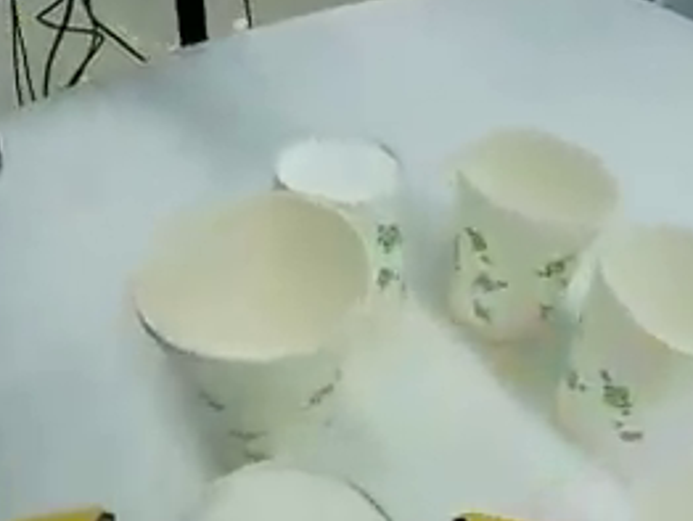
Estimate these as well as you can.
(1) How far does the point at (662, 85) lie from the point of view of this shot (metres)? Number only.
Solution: 0.545
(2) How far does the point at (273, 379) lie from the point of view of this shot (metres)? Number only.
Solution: 0.153
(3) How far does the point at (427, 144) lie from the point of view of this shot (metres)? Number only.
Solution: 0.400
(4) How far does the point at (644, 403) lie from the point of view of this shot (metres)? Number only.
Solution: 0.185
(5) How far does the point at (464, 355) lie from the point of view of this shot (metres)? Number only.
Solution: 0.260
